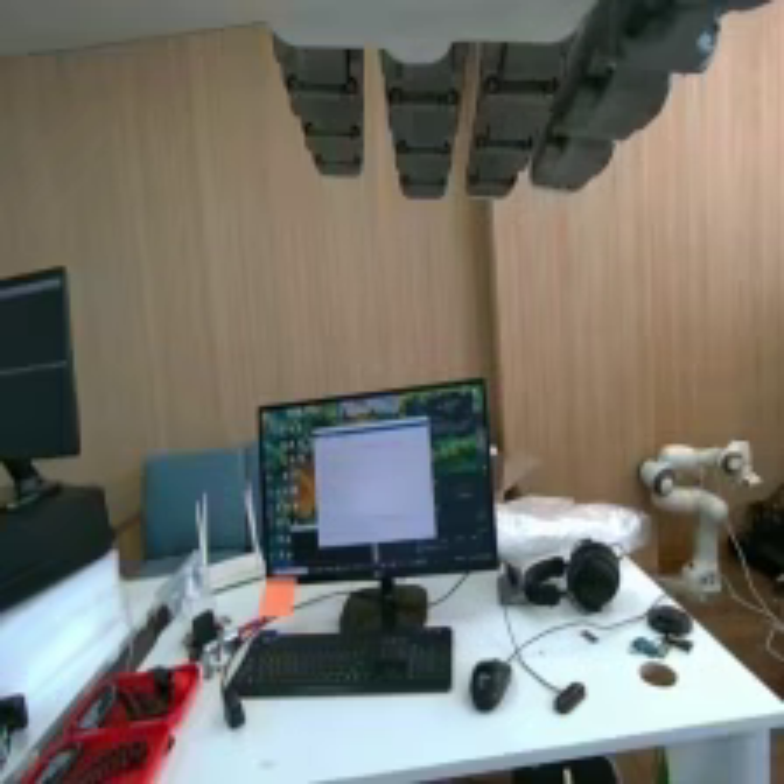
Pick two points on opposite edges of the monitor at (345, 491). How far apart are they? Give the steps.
Physical size ≈ 53.5 cm
Edges: (262, 497), (489, 482)
Size in pixels = √((489 − 262)² + (497 − 482)²) = 227 px
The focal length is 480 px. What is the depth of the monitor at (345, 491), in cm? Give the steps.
Distance from the camera = focal length × physical size ÷ size in pixels = 480 × 53.5 ÷ 227 = 113.1 cm
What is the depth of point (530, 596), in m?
1.096
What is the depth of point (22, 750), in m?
0.880
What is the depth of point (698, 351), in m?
2.743
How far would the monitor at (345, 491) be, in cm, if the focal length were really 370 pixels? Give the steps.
Distance from the camera = focal length × physical size ÷ size in pixels = 370 × 53.5 ÷ 227 = 87.2 cm
